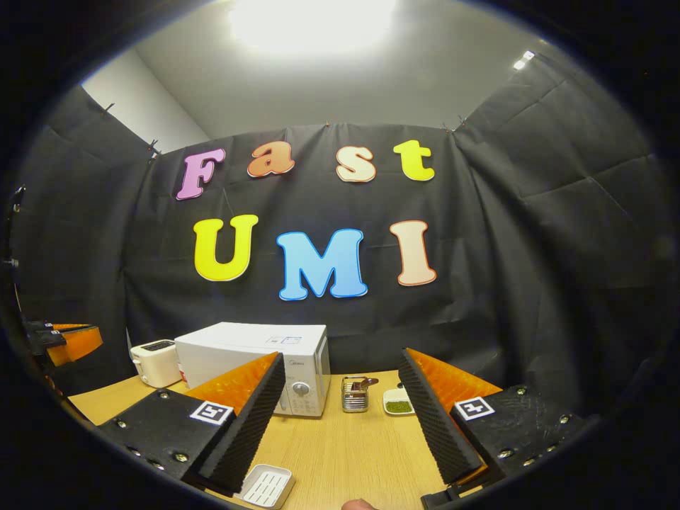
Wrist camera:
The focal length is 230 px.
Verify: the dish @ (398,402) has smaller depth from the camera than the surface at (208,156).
yes
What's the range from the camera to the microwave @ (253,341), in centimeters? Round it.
55
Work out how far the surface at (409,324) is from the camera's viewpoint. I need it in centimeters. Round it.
84
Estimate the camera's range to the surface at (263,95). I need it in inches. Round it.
63
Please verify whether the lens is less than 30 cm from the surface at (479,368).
no
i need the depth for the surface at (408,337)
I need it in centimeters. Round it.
83
